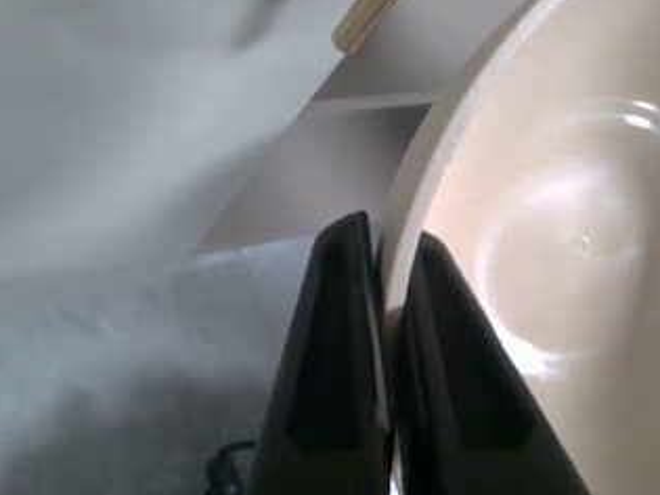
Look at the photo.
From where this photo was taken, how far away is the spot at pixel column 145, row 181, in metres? 0.408 metres from the camera.
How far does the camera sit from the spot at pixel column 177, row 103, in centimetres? The spot at pixel column 177, row 103 sits about 32.5 centimetres away.
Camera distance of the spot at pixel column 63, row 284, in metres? 0.561 metres, roughly.
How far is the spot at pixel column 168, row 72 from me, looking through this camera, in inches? The camera is 11.5 inches from the spot at pixel column 168, row 72.
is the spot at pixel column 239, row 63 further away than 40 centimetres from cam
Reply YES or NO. NO
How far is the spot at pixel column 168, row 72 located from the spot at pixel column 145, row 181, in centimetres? Close to 12.7 centimetres.
